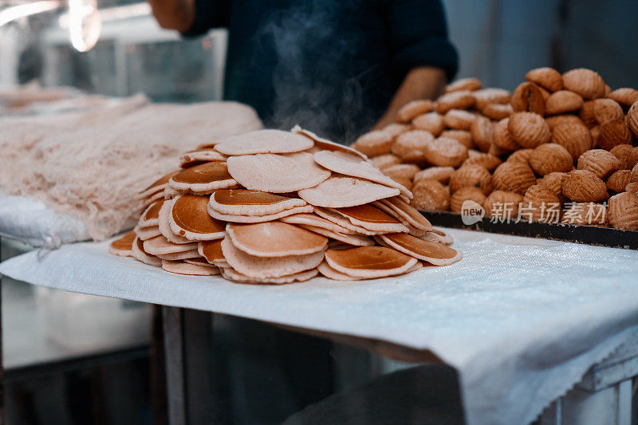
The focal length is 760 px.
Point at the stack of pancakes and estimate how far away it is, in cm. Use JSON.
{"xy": [281, 214], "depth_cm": 71.4}
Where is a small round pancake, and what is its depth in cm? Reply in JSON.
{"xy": [258, 217], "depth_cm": 71.1}
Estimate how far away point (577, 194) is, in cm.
82.0
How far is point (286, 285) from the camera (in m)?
0.70
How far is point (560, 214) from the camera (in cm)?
83.7
